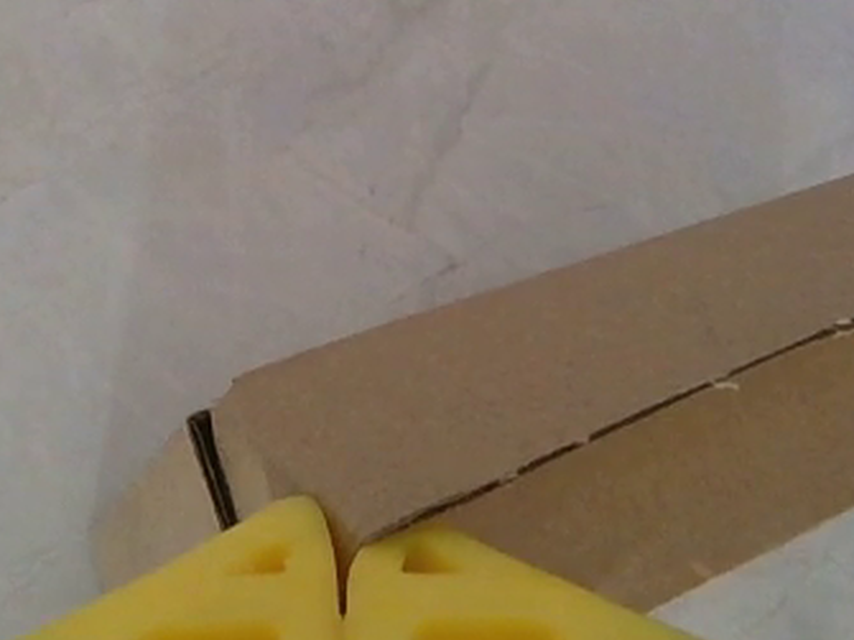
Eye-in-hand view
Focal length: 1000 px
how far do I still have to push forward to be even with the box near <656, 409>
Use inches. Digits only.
0.7
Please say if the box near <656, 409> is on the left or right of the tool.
right
